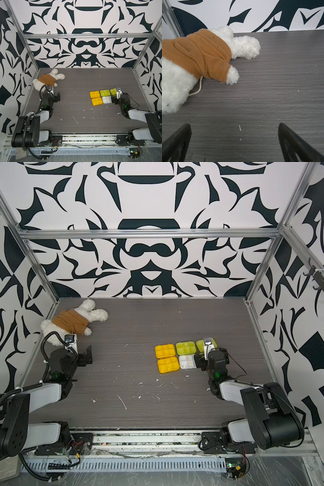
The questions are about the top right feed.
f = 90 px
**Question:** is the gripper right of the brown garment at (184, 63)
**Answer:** yep

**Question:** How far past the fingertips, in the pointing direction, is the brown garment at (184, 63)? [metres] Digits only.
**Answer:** 0.110

